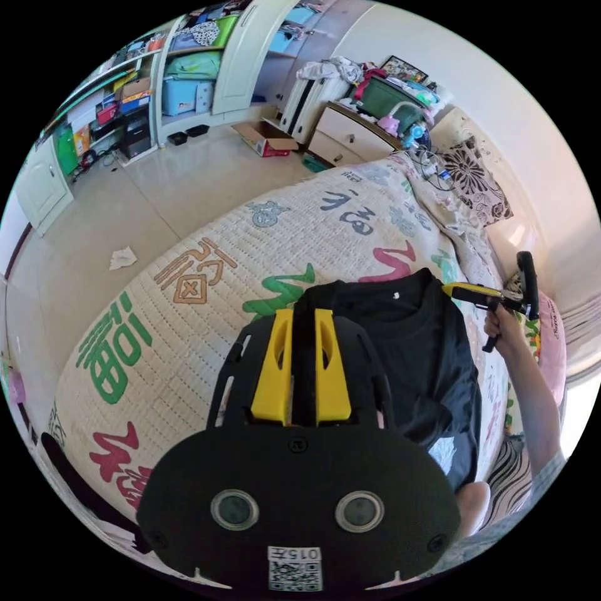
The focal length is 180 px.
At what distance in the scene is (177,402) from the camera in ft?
0.377

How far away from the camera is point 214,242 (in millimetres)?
182

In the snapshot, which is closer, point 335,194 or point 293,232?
point 293,232

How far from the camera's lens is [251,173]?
0.847 meters

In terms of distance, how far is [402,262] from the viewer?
276 millimetres

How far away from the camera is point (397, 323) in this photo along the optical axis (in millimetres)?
224

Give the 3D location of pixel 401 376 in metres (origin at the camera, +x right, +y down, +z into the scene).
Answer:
(0.130, 0.093, 0.200)

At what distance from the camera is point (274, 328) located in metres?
0.102

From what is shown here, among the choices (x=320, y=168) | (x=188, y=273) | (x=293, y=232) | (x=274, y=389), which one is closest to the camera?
(x=274, y=389)

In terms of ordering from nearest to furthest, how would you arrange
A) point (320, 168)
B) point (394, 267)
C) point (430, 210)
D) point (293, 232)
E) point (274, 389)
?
point (274, 389) < point (293, 232) < point (394, 267) < point (430, 210) < point (320, 168)

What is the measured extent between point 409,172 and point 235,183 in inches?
33.82

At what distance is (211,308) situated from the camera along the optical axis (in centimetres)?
15.3

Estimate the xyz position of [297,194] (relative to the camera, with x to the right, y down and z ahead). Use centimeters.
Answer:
(-1.0, -18.4, 25.6)

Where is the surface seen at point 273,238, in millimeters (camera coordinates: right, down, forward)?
(-37, -82, 204)

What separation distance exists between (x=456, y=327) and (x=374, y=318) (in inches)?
7.85

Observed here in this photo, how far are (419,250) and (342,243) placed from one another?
0.213 m

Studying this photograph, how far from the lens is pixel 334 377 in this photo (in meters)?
0.074

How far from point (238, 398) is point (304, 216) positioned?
0.793ft

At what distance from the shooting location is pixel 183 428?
10.9cm

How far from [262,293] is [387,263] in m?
0.203

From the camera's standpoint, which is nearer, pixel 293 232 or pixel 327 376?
pixel 327 376

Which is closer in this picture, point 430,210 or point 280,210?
point 280,210

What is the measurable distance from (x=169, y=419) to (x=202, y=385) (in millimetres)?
48
